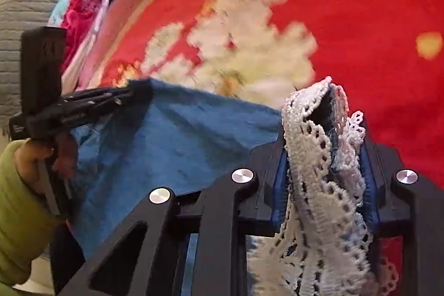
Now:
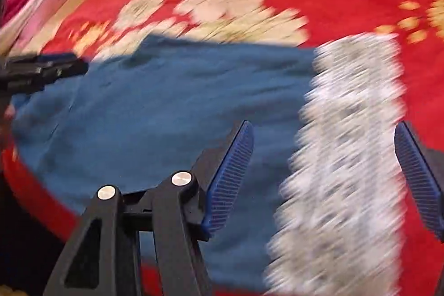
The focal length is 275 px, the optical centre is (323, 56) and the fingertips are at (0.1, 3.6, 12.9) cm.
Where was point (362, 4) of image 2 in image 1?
out of view
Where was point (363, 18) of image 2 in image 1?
[399, 25]
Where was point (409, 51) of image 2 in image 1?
out of view
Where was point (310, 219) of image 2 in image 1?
out of view
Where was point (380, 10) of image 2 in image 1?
[424, 7]
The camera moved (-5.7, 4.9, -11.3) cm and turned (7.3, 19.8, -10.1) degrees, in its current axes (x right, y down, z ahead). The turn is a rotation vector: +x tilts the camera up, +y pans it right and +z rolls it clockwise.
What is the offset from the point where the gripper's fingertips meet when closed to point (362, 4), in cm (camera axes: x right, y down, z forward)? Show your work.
Match in image 1: out of view, so can't triangulate
Depth ≈ 32.7 cm
Right of the camera ≈ 4.7 cm
Down from the camera ≈ -6.4 cm
Offset = (right, down, depth) - fingertips = (4.7, -6.4, 32.7) - (0.1, 3.6, 12.9) = (4.6, -10.0, 19.8) cm
Would the fingertips close on that exact spot? no
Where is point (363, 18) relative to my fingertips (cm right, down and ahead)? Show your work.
Match in image 1: (399, 25)
Lens distortion: small
With the camera's turn undone = (399, 25) rotated by (-7.3, -19.8, 10.1) degrees = (303, 66)
Parallax in x = 303 - 363 = -60 px
Pixels from centre = 303 - 323 = -20 px
Depth = (focal length * move right - pixels from centre * move ahead) / parallax = (275 * (-5.7) - (-20) * (-11.3)) / (-60) = (-1567.5 - 226) / (-60) = -1793.5 / (-60) = 29.9 cm
Right of the camera = (x - centre x) * depth / focal length = (363 - 323) * 29.9 / 275 = 4.3 cm
Down from the camera = (y - centre y) * depth / focal length = (18 - 56) * 29.9 / 275 = -4.1 cm
Offset = (right, down, depth) - fingertips = (4.3, -4.1, 29.9) - (0.1, 3.6, 12.9) = (4.2, -7.7, 17.0) cm
Would the fingertips close on that exact spot? no
